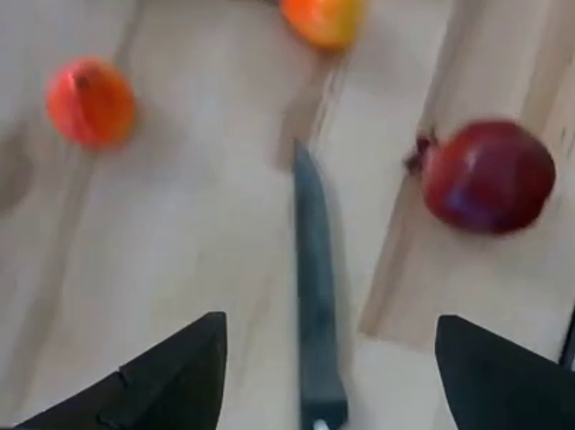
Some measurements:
Starting above the small orange fruit near (90, 95), does the gripper need to move left in the image to reach the dark red fruit near (488, 170)?
Answer: No
For someone facing the lens head-on, which arm, right or left, would have to reach across their body to touch the small orange fruit near (90, 95)?
Answer: Left
If the photo is trimmed a little at a time from the bottom, which of the small orange fruit near (90, 95) or the dark red fruit near (488, 170) gets cut off first?
Answer: The dark red fruit
